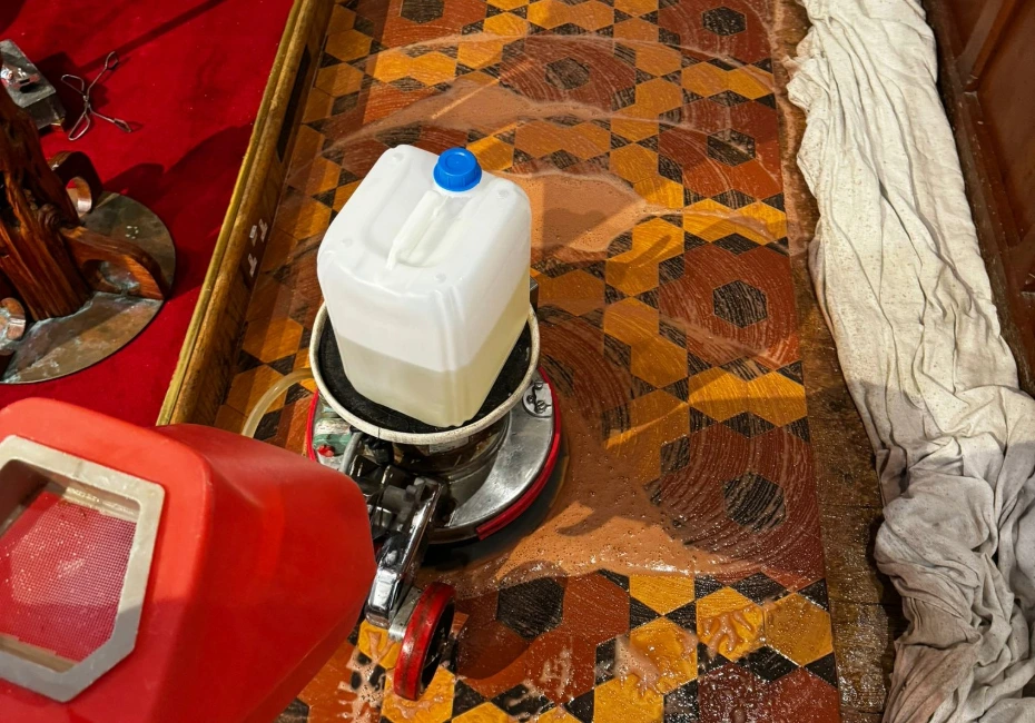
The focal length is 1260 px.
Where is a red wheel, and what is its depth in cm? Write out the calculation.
Location: (424, 641)
Edge pixels: (405, 697), (443, 583)
Size in the image = √((443 − 405)² + (697 − 583)²) = 120 px
Actual size ≈ 14.8 cm
Depth = focal length × actual size ÷ size in the image = 1260 × 14.8 ÷ 120 = 155.4 cm
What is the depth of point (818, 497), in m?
1.917
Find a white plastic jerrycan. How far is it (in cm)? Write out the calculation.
Location: (427, 281)
Edge pixels: (421, 419), (434, 155)
Size in the image = √((434 − 421)² + (419 − 155)²) = 264 px
Actual size ≈ 30.8 cm
Depth = focal length × actual size ÷ size in the image = 1260 × 30.8 ÷ 264 = 147.0 cm
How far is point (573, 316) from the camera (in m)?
2.096
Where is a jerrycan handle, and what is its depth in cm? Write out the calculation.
Location: (434, 201)
Edge pixels: (385, 267), (471, 152)
Size in the image = √((471 − 385)² + (267 − 152)²) = 144 px
Actual size ≈ 16.5 cm
Depth = focal length × actual size ÷ size in the image = 1260 × 16.5 ÷ 144 = 144.4 cm
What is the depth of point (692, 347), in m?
2.067
